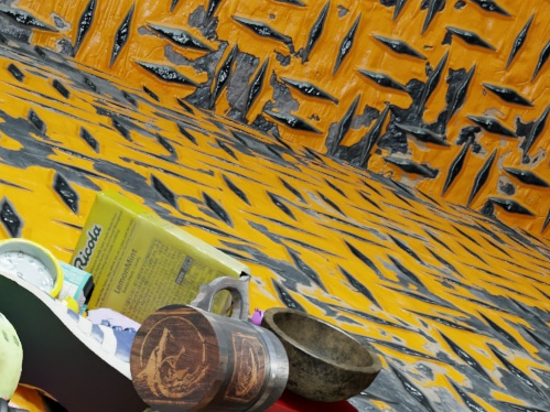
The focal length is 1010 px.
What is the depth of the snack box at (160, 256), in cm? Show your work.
Opposite edges: (98, 193), (247, 271)
Real size: about 17.3 cm
Apparent size = sqrt((247 - 98)^2 + (271 - 193)^2) = 168 px
Depth = focal length * real size / apparent size = 1010 * 17.3 / 168 = 104.0 cm
